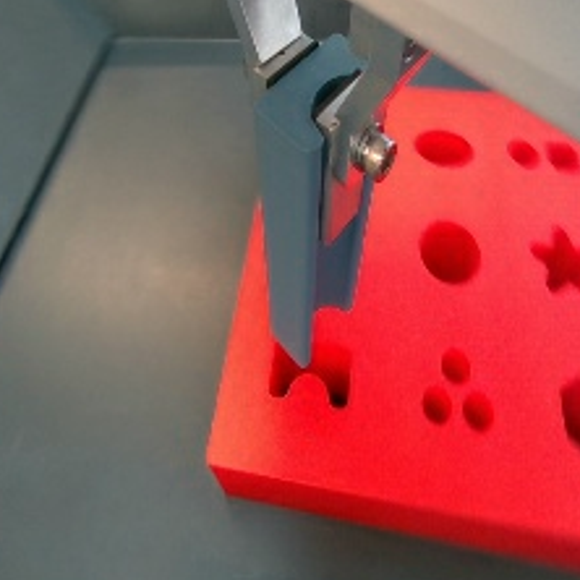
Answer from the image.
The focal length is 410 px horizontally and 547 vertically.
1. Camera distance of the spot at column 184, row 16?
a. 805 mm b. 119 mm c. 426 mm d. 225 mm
c
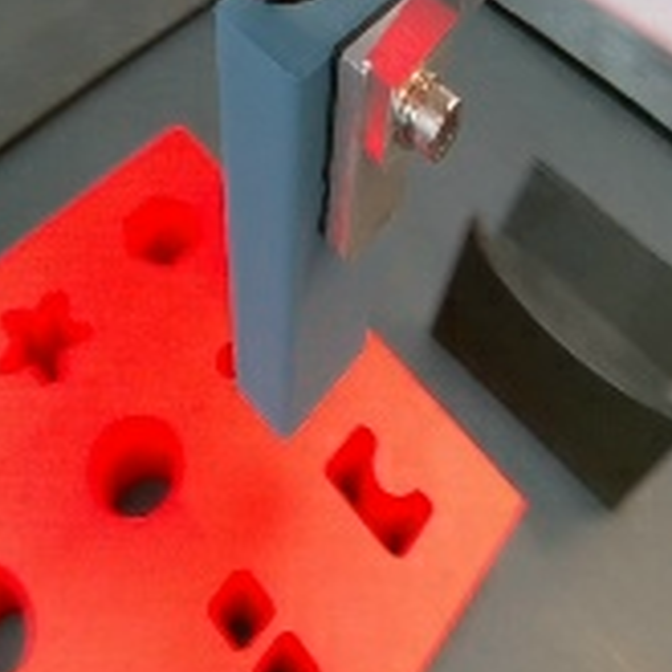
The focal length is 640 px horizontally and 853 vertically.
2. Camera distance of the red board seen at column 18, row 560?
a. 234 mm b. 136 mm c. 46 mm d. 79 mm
a
